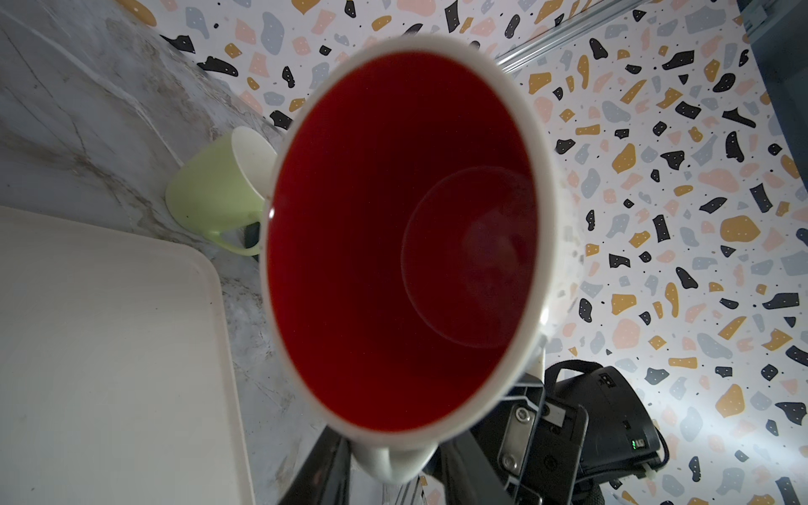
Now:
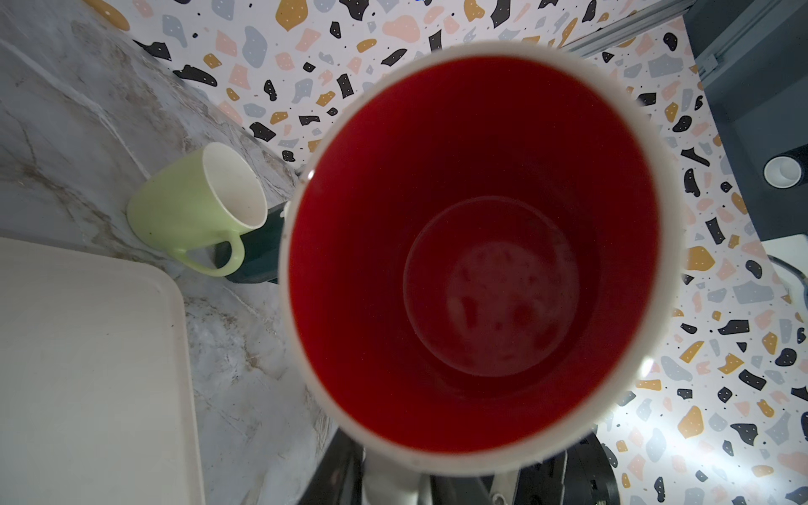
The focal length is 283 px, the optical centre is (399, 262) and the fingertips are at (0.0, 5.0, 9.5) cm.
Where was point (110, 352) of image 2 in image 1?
[159, 325]
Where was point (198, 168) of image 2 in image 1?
[227, 150]
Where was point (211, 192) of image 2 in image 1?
[241, 174]
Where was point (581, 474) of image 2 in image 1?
[612, 421]
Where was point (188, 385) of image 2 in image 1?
[228, 358]
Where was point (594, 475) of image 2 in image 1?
[626, 416]
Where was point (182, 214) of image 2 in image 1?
[214, 197]
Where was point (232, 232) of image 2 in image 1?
[260, 212]
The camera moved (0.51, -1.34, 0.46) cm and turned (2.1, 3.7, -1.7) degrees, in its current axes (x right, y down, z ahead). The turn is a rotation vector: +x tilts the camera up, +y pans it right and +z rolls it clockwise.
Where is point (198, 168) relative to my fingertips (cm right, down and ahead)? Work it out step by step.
Same point in image 1: (227, 150)
Lens distortion: small, but non-square pixels can throw off triangulation
Depth by eye ~ 24.5 cm
Right of the camera ~ -17.4 cm
Down from the camera ~ -7.7 cm
Offset = (right, down, depth) - fingertips = (-17.4, -7.7, 24.5) - (0.0, 5.0, 9.5) = (-17.4, -12.7, 15.0) cm
Between the fingers? no
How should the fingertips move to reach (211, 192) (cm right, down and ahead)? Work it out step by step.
Same point in image 1: (241, 174)
Lens distortion: small, but non-square pixels can throw off triangulation
Depth by eye ~ 24.5 cm
Right of the camera ~ -16.2 cm
Down from the camera ~ -5.8 cm
Offset = (right, down, depth) - fingertips = (-16.2, -5.8, 24.5) - (0.0, 5.0, 9.5) = (-16.2, -10.8, 15.0) cm
Between the fingers? no
